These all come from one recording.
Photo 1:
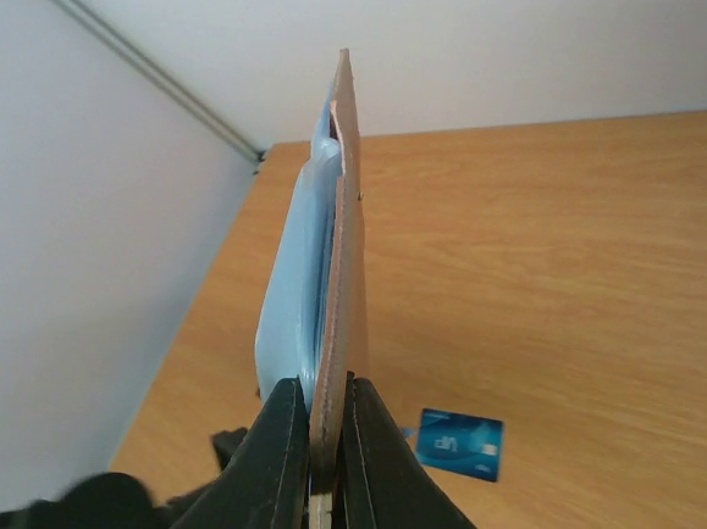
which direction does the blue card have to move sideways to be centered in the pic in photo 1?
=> Left
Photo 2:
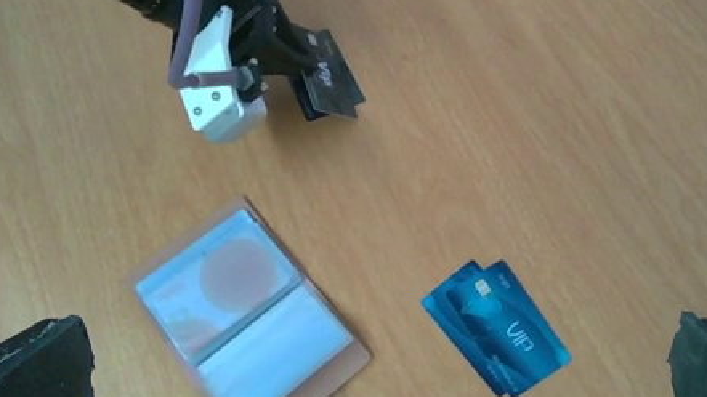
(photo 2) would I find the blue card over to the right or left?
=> Right
